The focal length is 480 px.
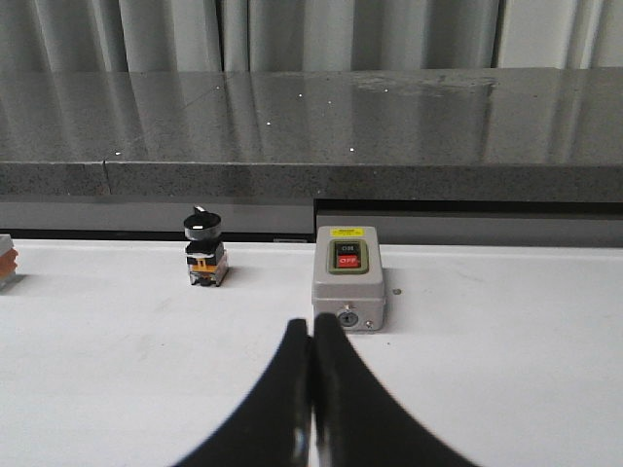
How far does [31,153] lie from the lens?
54.5 cm

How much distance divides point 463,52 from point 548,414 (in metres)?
0.91

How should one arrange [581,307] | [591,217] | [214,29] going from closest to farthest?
[581,307] < [591,217] < [214,29]

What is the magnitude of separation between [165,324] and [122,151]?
0.756 ft

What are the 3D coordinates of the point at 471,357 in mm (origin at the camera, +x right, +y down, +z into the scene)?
(124, 103, 368)

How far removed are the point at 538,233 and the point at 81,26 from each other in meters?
1.07

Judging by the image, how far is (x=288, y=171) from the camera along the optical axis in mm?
495

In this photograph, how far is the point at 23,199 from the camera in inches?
21.61

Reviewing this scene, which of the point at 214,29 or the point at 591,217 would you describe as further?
the point at 214,29

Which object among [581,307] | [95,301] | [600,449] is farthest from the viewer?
[95,301]

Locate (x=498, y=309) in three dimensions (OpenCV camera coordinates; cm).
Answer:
(16.6, 7.6, 42.0)

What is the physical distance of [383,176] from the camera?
19.17 inches

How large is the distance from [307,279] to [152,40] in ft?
2.81

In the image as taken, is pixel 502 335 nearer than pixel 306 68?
Yes

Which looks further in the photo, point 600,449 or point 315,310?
point 315,310

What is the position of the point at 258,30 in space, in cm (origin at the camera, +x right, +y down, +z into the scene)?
(-10.9, -41.6, 104.6)

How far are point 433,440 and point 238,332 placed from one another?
13.86 inches

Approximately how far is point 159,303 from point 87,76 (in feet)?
2.58

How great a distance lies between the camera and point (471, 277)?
0.47m

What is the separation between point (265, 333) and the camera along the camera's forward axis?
402 mm

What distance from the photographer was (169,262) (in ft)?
1.68

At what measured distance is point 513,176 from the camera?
473 millimetres

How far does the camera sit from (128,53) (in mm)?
1089
